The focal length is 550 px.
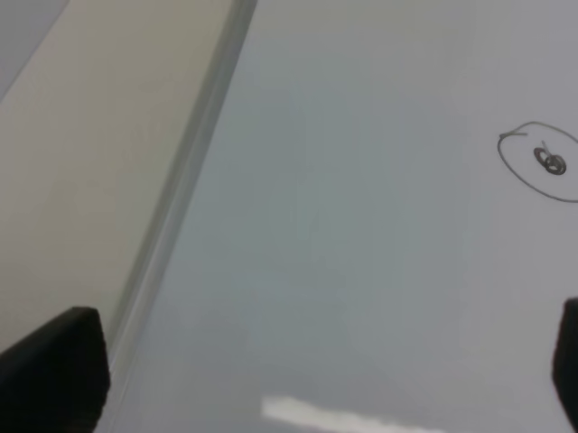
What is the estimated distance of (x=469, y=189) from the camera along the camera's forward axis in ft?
1.38

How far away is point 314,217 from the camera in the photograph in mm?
396

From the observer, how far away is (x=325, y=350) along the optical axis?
1.133 ft

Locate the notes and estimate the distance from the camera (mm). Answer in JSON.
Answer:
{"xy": [545, 161], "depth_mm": 442}

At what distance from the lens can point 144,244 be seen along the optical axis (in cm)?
37.5

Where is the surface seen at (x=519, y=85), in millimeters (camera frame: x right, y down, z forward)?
(202, -112, 484)

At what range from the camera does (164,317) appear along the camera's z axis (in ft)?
1.14

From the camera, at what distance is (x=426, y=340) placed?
1.165 ft

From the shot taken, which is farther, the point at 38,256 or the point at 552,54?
the point at 552,54

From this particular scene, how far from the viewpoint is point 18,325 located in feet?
1.11

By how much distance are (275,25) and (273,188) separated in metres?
0.18

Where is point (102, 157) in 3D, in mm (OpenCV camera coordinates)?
(-137, -41, 409)

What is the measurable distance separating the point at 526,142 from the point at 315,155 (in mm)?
174

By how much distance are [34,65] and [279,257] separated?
259 millimetres

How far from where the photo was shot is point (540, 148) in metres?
0.45

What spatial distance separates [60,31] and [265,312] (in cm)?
30.4

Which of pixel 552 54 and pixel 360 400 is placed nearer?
pixel 360 400
